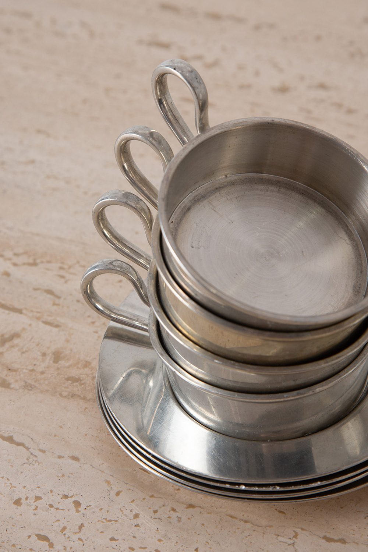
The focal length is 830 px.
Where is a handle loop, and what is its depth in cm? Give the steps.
Position in the image: (169, 104)
Edges: (169, 60), (191, 137)
Span in pixels = √((191 − 169)² + (137 − 60)²) = 80 px
Real span ≈ 3.4 cm
Depth = focal length × real span / span in pixels = 830 × 3.4 / 80 = 35.3 cm
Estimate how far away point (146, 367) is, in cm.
41.1
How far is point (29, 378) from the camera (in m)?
0.438
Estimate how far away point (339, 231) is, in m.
0.369
